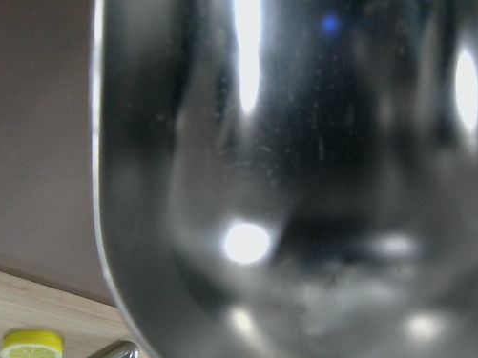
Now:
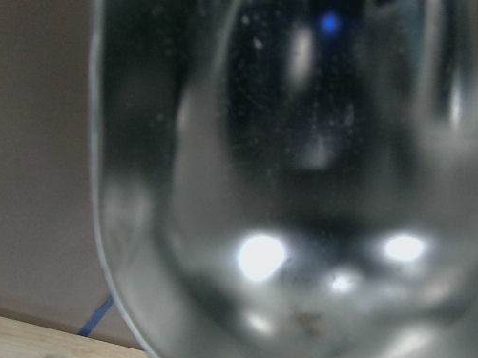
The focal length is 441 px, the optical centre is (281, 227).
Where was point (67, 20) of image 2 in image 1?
hidden
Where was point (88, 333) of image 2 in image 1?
hidden
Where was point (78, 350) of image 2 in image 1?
hidden
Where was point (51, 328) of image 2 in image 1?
hidden
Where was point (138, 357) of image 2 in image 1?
hidden
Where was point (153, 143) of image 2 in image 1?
moved
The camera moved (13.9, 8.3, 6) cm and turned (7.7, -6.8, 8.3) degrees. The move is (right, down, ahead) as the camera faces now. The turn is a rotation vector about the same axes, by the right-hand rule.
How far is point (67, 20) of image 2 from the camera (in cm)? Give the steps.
Match in image 1: hidden, so can't triangulate
Depth ≈ 26.0 cm
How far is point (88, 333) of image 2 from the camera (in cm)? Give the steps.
Match in image 1: hidden, so can't triangulate
Depth ≈ 45.3 cm
